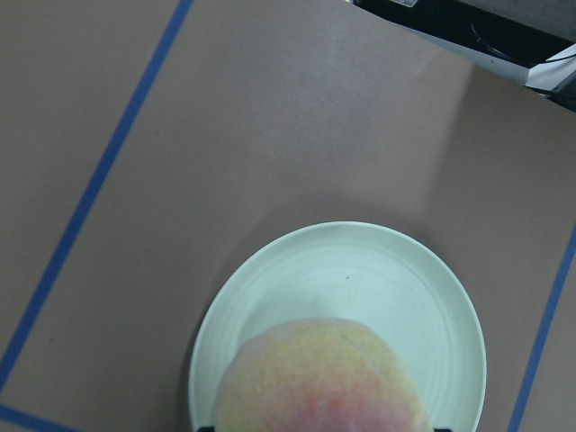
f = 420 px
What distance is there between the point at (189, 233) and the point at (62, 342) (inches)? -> Looks like 4.8 inches.
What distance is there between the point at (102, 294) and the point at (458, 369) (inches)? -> Looks like 11.3 inches.
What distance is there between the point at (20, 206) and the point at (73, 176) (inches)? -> Looks like 1.7 inches.
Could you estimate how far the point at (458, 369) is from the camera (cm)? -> It's about 33.6 centimetres away.
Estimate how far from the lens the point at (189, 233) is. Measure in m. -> It's about 0.327 metres away.
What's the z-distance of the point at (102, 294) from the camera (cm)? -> About 31.4 centimetres from the camera.
